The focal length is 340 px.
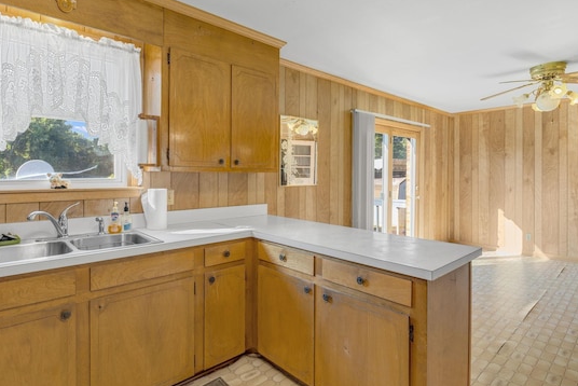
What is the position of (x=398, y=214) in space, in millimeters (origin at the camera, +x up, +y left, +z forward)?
(-303, -1611, 4969)

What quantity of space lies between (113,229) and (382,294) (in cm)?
164

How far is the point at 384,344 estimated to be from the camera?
1544 mm

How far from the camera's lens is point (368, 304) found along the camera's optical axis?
1596 mm

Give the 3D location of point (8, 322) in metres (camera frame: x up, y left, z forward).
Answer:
(-0.54, 1.16, 1.42)

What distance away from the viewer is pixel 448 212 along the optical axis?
595 centimetres

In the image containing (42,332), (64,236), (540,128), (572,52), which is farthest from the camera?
(540,128)

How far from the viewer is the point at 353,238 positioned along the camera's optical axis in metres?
1.93

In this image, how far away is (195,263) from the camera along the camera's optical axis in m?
1.99

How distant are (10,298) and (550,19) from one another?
138 inches

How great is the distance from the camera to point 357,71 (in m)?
3.48

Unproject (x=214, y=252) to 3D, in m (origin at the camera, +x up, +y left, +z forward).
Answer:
(-0.36, 0.45, 2.06)

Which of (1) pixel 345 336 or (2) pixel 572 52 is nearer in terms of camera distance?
(1) pixel 345 336

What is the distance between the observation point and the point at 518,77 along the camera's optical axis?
3.61 meters

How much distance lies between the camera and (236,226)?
237cm

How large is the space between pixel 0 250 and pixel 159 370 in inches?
40.3

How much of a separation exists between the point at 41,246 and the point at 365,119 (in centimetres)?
329

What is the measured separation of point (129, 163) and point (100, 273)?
78 centimetres

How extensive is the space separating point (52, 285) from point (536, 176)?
236 inches

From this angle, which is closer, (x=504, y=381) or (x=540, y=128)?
(x=504, y=381)

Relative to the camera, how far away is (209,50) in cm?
230

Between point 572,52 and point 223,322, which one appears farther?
point 572,52

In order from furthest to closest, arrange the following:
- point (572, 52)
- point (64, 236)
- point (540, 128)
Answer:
point (540, 128), point (572, 52), point (64, 236)
